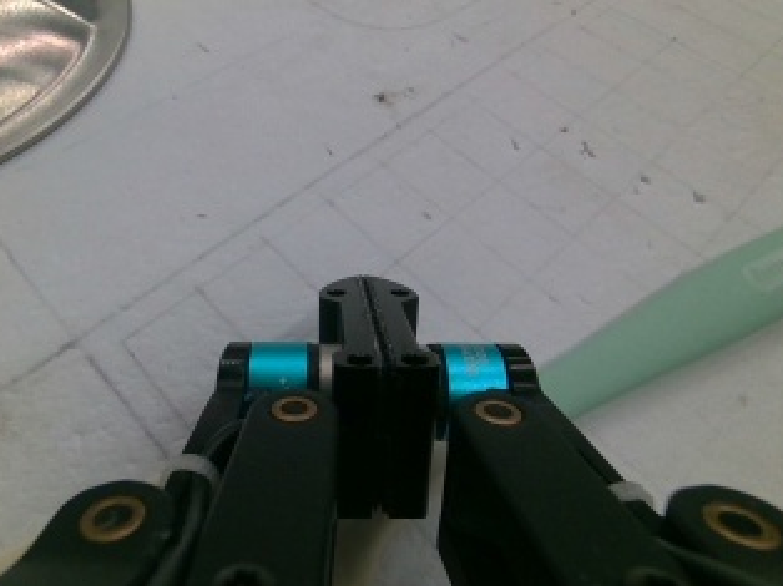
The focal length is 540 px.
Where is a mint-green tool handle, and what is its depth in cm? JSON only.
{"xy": [729, 297], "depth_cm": 12.5}
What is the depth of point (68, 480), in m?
0.098
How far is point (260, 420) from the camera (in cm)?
6.2
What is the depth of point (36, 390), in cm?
10.6
